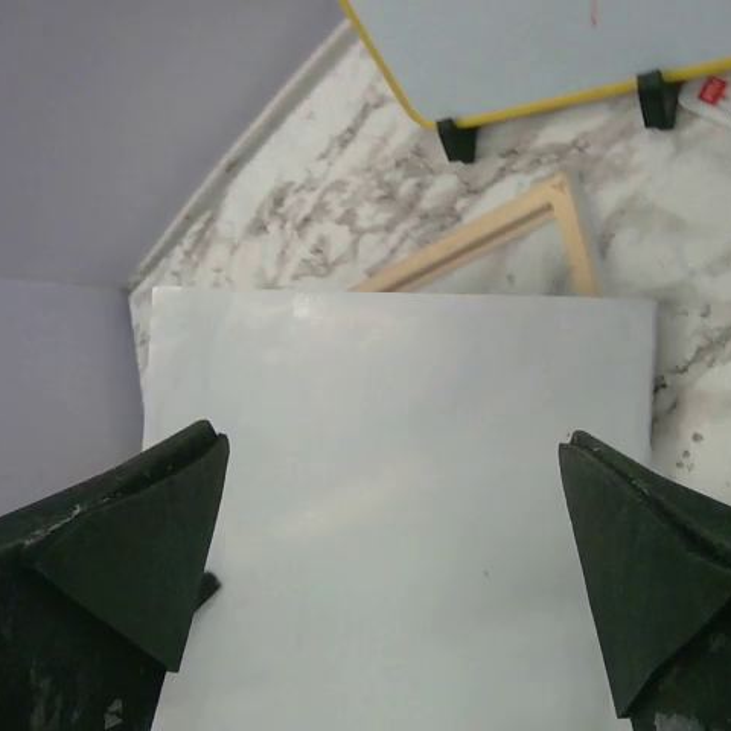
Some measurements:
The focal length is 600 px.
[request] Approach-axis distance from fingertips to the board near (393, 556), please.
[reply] 5.7 centimetres
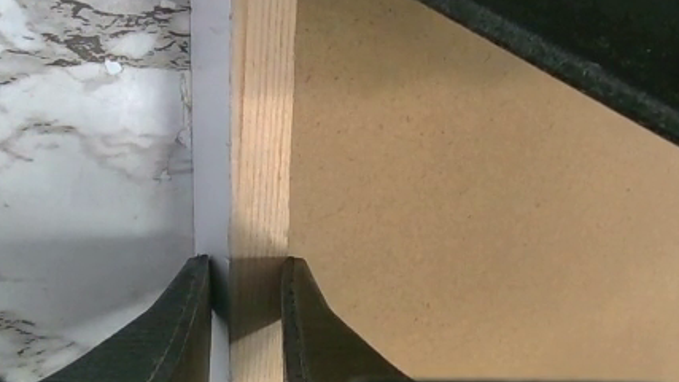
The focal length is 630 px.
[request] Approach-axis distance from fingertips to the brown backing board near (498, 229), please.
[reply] 3.5 centimetres
